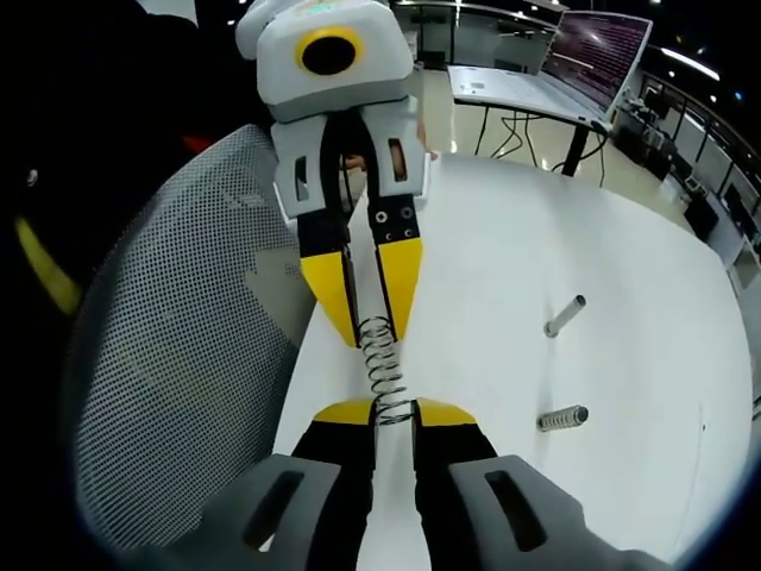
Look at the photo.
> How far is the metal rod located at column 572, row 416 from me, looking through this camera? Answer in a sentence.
From where the picture was taken, the metal rod located at column 572, row 416 is about 12.2 cm away.
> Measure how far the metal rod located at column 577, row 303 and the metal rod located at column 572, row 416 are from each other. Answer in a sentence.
A straight line from the metal rod located at column 577, row 303 to the metal rod located at column 572, row 416 would be 9.0 cm long.
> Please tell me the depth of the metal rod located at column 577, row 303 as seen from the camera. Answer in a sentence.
The range from the camera to the metal rod located at column 577, row 303 is 16.3 cm.
